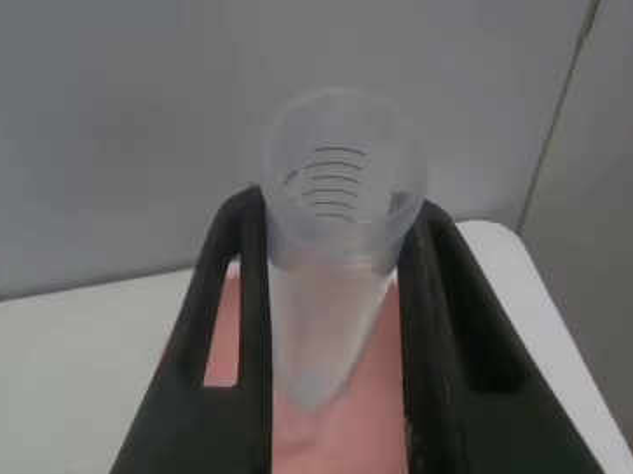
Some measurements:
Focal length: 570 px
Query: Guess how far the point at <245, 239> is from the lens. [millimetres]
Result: 111 millimetres
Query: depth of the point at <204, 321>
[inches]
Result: 3.6 inches
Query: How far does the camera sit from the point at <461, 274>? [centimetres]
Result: 10.0 centimetres
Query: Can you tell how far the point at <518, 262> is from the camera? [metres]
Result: 0.406 metres
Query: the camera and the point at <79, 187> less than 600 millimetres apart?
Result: yes
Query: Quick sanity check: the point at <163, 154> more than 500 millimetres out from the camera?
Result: no
